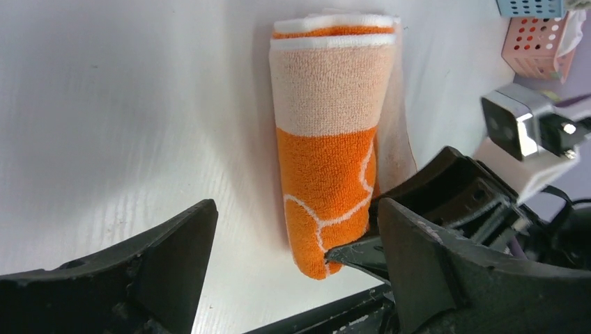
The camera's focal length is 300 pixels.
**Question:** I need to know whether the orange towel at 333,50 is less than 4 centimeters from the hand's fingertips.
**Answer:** No

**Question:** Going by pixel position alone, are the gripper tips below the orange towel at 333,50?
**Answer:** Yes

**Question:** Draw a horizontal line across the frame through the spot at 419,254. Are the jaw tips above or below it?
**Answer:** Above

